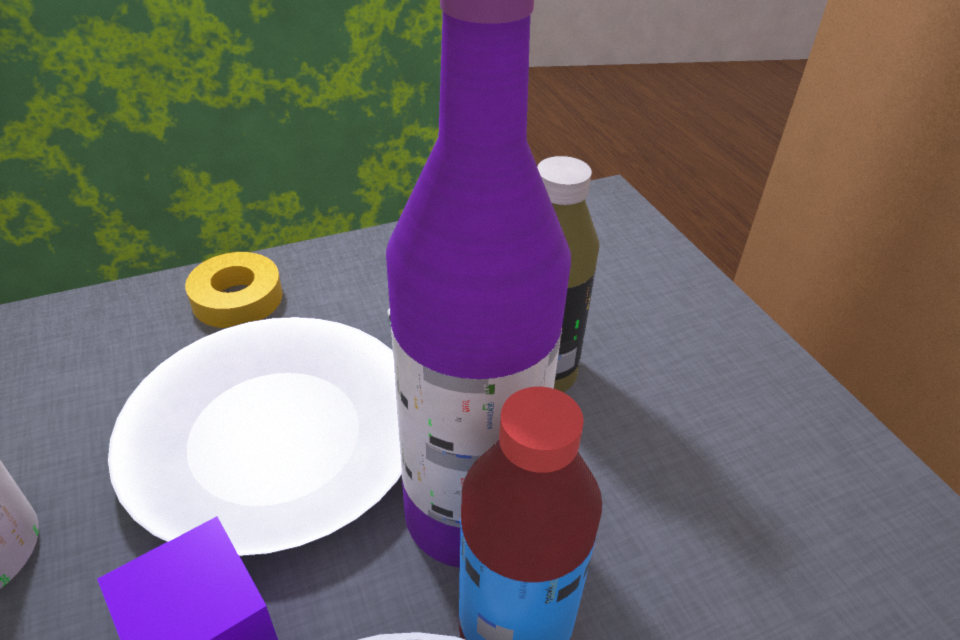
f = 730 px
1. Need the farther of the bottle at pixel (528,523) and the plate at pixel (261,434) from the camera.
the plate
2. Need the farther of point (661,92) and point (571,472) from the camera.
point (661,92)
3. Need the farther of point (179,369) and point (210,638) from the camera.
point (179,369)
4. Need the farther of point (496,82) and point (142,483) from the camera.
point (142,483)
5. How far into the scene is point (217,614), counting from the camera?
0.317 meters
